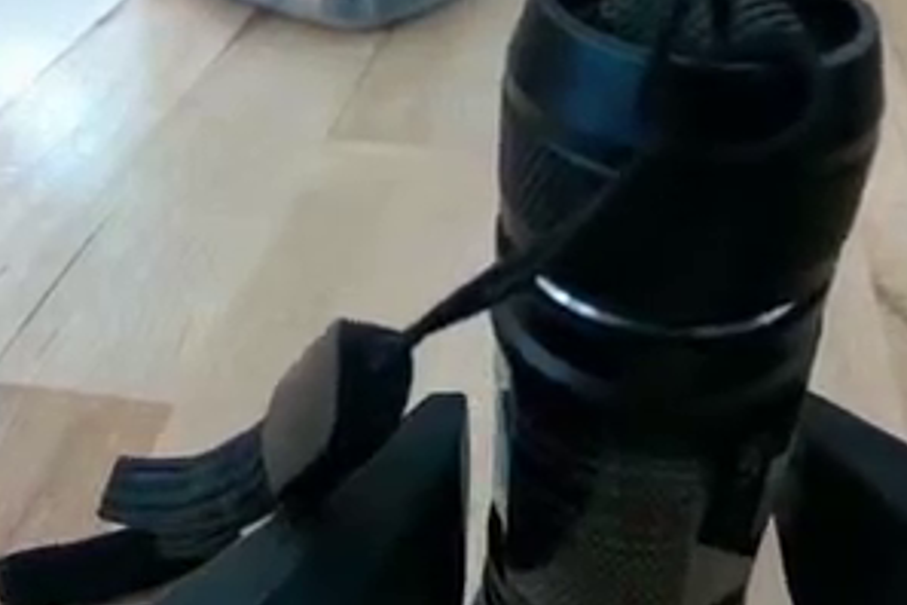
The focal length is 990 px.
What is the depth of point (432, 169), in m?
0.257
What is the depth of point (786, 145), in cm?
6.4
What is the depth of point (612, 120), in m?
0.065
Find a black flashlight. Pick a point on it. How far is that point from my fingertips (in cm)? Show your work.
Where the fingertips would meet: at (623, 432), depth ≈ 11.0 cm
Black flashlight: at (694, 50), depth ≈ 6.4 cm
Forward = object depth - fingertip depth = 6.4 - 11.0 = -4.6 cm
Right of the fingertips ≈ 0.0 cm
Down from the fingertips ≈ -3.3 cm
Distance = √(forward² + right² + down²) = √((-4.6)² + 0.0² + (-3.3)²) = 5.7 cm
